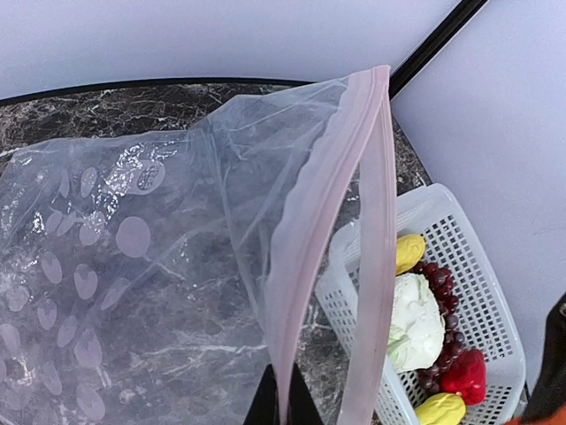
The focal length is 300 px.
Now determine: the point at x=28, y=284 or the point at x=208, y=12, which is farther from the camera?
The point at x=208, y=12
In this picture, how far from the camera is the point at x=529, y=194 in cm?
Approximately 44.4 cm
So how far is the point at x=80, y=271 from the point at x=208, y=12 in cm?
Approximately 35.7 cm
The point at x=107, y=127 or the point at x=477, y=64, which one's closer?
The point at x=107, y=127
Now find how far the point at x=28, y=284 is from the point at x=107, y=127. Use cm.
Approximately 20.9 cm
Check whether the point at x=80, y=271 lies at a greater depth than the point at x=94, y=186.
Nope
what's the real distance the point at x=477, y=64 to the point at x=529, y=194
Use cm.
Approximately 28.6 cm
